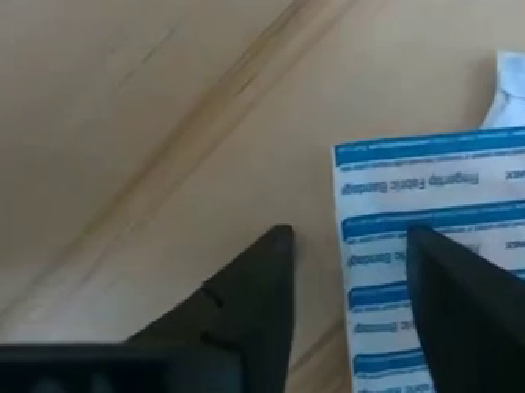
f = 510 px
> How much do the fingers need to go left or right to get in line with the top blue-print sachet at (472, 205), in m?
0.028 m to the right
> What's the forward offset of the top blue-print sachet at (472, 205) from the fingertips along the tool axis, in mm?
10 mm
